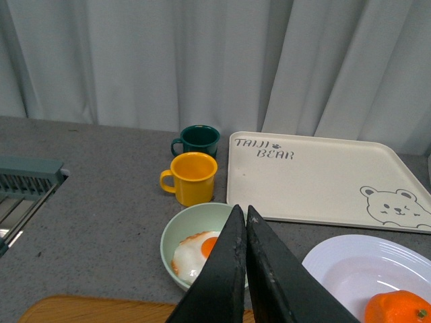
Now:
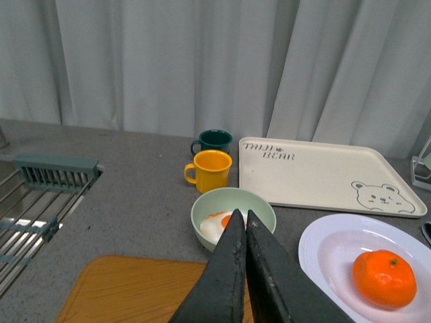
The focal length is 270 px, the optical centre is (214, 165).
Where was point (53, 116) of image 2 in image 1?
[16, 108]
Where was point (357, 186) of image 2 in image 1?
[367, 192]
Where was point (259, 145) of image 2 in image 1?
[253, 140]
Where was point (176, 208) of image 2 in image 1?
[149, 225]
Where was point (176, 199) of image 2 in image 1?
[151, 213]
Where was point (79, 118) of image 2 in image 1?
[45, 110]
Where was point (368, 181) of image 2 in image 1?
[379, 186]
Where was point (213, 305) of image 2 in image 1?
on the gripper
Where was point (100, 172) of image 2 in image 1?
[65, 177]
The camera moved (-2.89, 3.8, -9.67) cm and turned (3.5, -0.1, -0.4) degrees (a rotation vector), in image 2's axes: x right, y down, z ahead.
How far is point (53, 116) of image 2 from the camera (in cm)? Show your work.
In image 1: (16, 108)
Lens distortion: small
With the camera's turn undone = (16, 108) rotated by (-3.5, 0.1, 0.4) degrees = (19, 124)
Disparity in x = 19 - 53 = -34 px
Pixels from centre = 19 - 214 = -195 px
Depth = (focal length * move right - pixels from centre * move ahead) / disparity = (270 * (-2.89) - (-195) * (-9.67)) / (-34) = (-780.3 - 1885.65) / (-34) = -2665.95 / (-34) = 78.4 cm
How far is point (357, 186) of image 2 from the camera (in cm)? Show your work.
In image 1: (367, 192)
Lens distortion: small
With the camera's turn undone = (367, 192) rotated by (-3.5, 0.1, 0.4) degrees = (369, 210)
Disparity in y = 210 - 186 = 24 px
Pixels from centre = 210 - 165 = 45 px
Depth = (focal length * move down - pixels from centre * move ahead) / disparity = (270 * 3.8 - 45 * (-9.67)) / 24 = (1026 - (-435.15)) / 24 = 1461.15 / 24 = 60.9 cm
